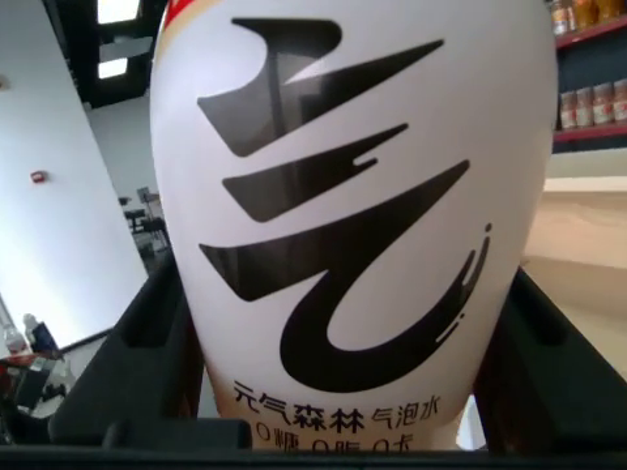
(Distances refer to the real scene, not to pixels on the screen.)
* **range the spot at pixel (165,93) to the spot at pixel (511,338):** 7.4 cm.
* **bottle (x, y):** (353,222)
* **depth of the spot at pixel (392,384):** 7.5 cm.
